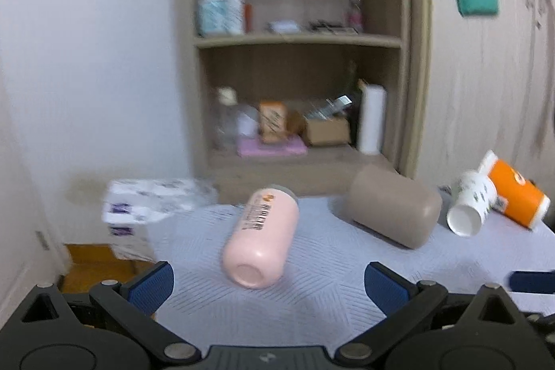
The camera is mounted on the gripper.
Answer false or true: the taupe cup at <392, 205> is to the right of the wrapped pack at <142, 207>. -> true
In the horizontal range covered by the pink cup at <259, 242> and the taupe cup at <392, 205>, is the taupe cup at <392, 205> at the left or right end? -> right
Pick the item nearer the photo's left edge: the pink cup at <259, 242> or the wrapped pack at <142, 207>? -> the wrapped pack
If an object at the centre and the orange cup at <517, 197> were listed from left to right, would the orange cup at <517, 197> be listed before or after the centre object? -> after
